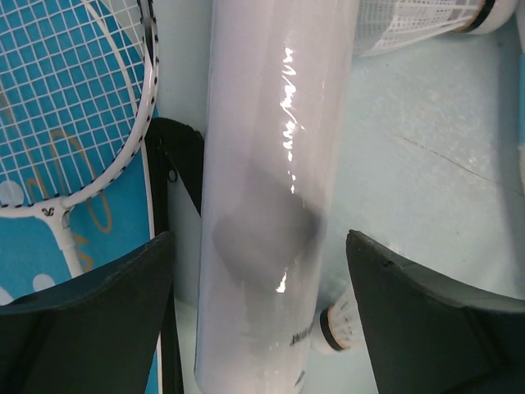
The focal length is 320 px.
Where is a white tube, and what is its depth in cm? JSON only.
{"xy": [281, 52], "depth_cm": 12.8}
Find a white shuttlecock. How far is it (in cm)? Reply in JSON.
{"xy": [390, 25], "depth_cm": 13.9}
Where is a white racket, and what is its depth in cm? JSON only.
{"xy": [79, 61], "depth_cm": 18.1}
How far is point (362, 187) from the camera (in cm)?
19.8
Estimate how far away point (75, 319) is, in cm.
6.9
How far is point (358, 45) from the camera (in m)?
0.16
